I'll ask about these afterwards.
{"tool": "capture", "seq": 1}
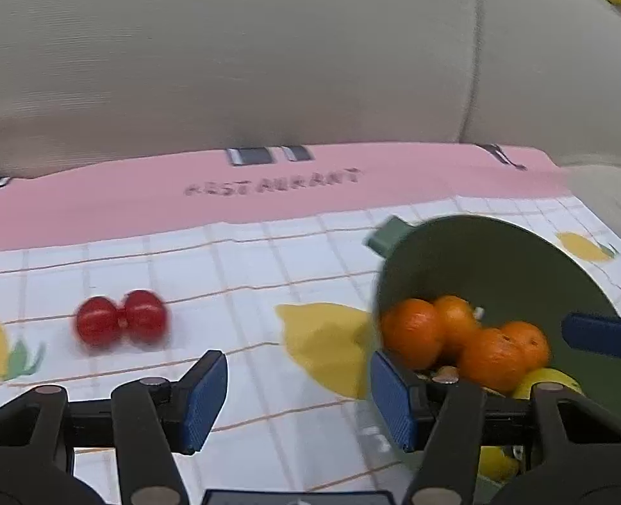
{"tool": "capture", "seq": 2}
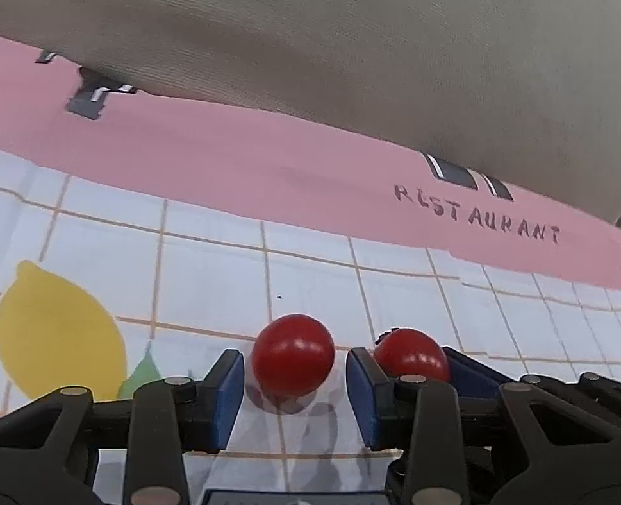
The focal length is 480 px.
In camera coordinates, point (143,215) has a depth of 21 cm.
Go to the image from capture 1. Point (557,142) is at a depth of 65 cm.
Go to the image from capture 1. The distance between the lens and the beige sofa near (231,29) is 43 cm.
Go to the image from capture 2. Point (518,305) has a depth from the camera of 28 cm.
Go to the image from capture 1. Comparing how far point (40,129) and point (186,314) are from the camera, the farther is point (40,129).
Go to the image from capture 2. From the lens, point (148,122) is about 24 cm away.
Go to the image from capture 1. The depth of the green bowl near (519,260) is 33 cm.
